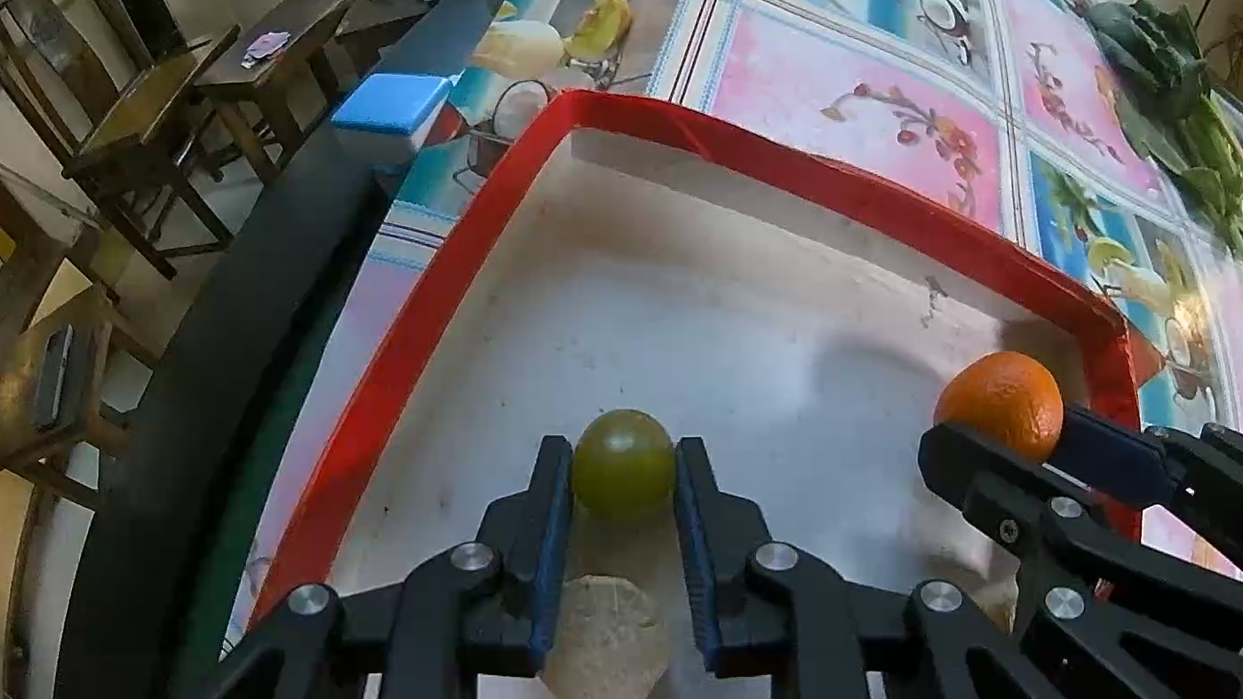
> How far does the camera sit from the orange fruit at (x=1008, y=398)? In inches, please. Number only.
3.9
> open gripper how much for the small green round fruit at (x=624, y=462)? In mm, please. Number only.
20
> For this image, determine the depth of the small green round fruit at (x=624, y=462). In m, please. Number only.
0.102
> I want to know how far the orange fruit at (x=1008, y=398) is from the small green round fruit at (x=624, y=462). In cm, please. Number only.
8.7
